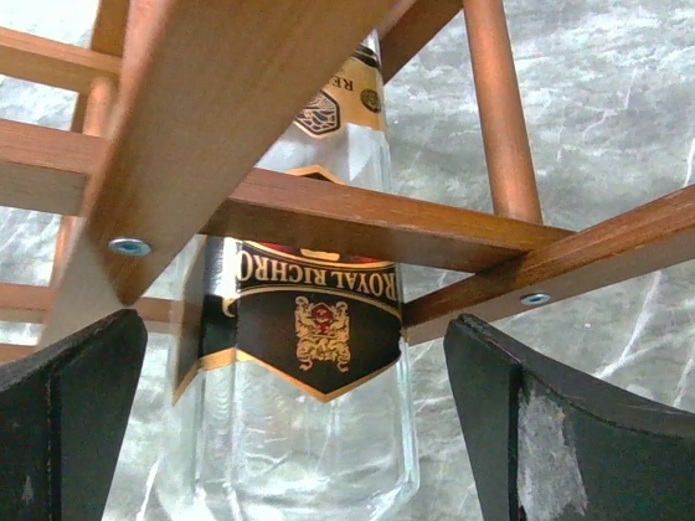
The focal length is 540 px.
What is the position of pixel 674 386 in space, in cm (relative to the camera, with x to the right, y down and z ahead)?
(12.1, 4.7, 20.7)

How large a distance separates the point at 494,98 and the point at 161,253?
11.0 centimetres

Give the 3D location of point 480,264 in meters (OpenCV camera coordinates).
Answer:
(0.036, 0.001, 0.148)

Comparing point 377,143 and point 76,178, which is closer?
point 76,178

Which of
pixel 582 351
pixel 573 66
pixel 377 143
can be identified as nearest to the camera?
pixel 377 143

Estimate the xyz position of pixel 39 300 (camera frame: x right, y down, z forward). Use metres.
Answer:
(-0.109, 0.014, 0.183)

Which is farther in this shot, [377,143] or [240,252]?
[377,143]

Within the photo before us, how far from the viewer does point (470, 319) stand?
138 mm

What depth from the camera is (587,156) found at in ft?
0.803

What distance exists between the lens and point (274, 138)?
7.4cm

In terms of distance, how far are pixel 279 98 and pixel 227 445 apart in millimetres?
90

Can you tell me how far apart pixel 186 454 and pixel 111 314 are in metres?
0.041

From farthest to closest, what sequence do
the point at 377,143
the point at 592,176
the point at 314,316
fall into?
the point at 592,176, the point at 377,143, the point at 314,316

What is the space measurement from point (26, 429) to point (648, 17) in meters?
0.297

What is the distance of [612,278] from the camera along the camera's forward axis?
131mm

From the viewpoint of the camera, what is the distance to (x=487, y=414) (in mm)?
116

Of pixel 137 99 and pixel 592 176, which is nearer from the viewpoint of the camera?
pixel 137 99

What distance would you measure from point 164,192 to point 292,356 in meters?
0.062

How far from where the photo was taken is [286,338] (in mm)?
136

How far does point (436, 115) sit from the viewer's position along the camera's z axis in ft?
0.895

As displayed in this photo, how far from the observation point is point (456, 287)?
160mm

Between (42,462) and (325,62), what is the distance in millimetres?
84

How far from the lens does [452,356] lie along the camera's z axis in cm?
14.4
